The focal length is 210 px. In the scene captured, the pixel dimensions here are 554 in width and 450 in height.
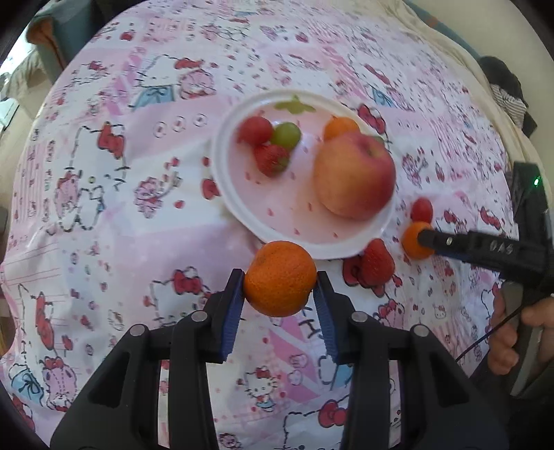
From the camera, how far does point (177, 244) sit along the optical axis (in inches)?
5.91

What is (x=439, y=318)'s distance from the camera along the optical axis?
7.14 inches

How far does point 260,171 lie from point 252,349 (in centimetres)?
16.3

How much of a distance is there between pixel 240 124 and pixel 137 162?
0.373 ft

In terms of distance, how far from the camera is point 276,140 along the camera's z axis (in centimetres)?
20.1

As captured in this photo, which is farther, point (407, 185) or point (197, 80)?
point (407, 185)

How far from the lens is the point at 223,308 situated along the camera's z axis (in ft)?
0.270

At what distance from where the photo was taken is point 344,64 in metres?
0.271

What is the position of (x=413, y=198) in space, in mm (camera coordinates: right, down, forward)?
(172, -30, 232)

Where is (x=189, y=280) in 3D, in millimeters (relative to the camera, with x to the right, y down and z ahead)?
(-68, 44, 148)

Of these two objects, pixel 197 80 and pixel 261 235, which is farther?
pixel 197 80

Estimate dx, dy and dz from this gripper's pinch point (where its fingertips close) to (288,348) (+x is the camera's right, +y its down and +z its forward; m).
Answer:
(0.008, 0.066, 0.019)

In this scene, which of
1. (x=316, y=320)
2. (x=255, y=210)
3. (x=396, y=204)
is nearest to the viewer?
(x=316, y=320)

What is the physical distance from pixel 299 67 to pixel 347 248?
266 millimetres

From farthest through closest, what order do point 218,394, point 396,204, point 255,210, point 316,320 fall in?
point 396,204 > point 255,210 > point 316,320 > point 218,394

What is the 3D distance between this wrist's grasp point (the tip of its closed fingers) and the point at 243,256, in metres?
0.051

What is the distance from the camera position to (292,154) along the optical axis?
22.3 centimetres

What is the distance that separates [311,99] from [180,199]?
0.624 ft

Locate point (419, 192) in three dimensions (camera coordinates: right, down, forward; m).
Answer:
(0.190, -0.040, 0.240)

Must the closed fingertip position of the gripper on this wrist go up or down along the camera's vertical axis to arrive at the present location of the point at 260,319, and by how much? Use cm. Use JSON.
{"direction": "down", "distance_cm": 4.6}

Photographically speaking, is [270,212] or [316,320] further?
[270,212]

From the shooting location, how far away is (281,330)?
161 millimetres

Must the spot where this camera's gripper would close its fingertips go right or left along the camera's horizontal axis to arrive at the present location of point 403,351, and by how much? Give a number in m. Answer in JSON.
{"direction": "right", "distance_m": 0.046}

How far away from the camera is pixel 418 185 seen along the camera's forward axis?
24.9 cm

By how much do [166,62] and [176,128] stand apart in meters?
0.146

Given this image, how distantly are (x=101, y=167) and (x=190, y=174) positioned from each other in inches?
4.18

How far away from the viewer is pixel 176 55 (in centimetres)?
21.8
